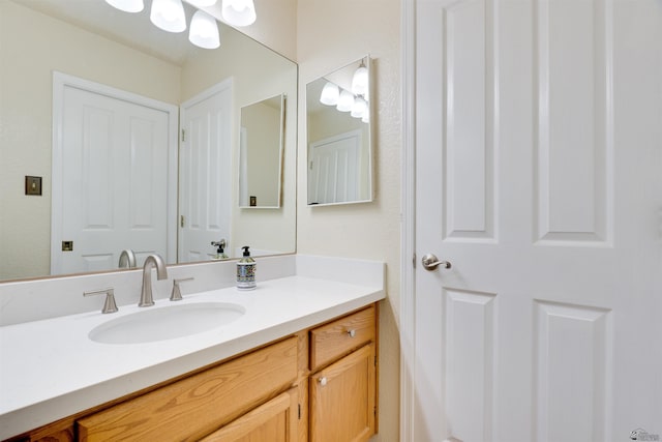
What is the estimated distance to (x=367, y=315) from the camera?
4.12 feet

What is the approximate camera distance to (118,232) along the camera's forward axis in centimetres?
107

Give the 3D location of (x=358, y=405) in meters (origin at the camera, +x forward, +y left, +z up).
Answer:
(1.19, -0.11, -0.72)

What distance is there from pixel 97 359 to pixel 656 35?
1.54 metres

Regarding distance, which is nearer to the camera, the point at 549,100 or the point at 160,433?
the point at 160,433

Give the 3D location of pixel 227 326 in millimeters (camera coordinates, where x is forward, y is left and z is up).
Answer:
(818, 279, -283)

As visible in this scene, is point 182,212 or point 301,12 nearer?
point 182,212

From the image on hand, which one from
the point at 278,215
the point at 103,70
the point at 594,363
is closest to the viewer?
the point at 594,363

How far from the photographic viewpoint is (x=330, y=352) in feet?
3.44

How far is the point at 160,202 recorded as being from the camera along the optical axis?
3.91 ft

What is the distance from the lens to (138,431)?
1.93 feet

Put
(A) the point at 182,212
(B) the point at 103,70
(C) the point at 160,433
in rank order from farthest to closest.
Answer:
1. (A) the point at 182,212
2. (B) the point at 103,70
3. (C) the point at 160,433

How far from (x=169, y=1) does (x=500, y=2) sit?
1222mm

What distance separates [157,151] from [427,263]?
1127 mm

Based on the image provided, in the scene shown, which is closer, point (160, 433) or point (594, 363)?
point (160, 433)

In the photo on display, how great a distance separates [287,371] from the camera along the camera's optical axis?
0.89m

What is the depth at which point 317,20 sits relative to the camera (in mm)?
1602

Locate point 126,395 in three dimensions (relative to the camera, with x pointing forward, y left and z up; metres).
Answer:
(0.58, 0.39, -0.33)

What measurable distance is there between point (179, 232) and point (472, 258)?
3.70ft

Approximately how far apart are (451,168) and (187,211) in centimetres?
106

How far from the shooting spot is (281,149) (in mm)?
1688

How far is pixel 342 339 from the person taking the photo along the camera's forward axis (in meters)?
1.11

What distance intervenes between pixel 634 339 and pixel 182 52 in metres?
1.78
